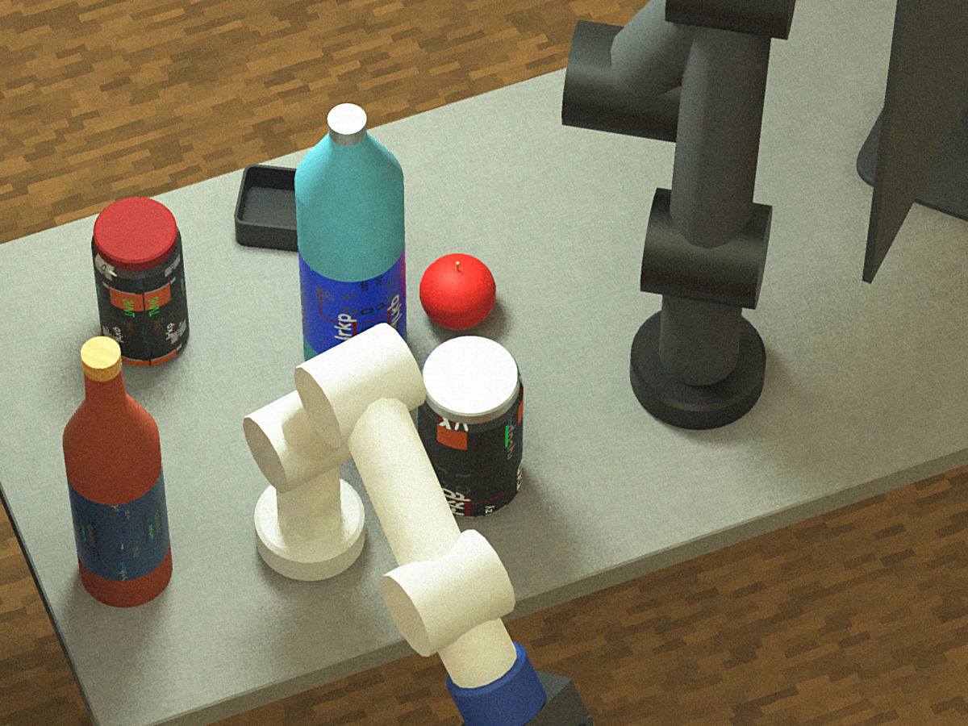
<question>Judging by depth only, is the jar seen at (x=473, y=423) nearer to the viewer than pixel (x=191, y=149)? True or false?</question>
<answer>True</answer>
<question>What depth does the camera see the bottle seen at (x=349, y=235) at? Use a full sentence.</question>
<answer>From the viewpoint of this photo, the bottle seen at (x=349, y=235) is 341 centimeters away.</answer>
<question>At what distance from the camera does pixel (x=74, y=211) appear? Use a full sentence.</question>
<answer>The distance from the camera to pixel (x=74, y=211) comes out to 446 centimeters.</answer>
